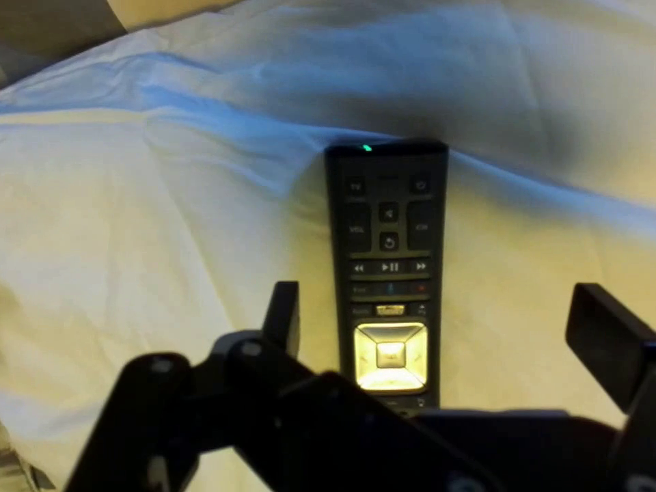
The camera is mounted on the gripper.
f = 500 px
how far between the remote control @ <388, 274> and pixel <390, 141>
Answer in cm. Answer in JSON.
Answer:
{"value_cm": 5.6}
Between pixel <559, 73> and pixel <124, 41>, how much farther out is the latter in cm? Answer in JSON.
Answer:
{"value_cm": 4.1}
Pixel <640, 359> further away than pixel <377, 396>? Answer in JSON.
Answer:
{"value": false}
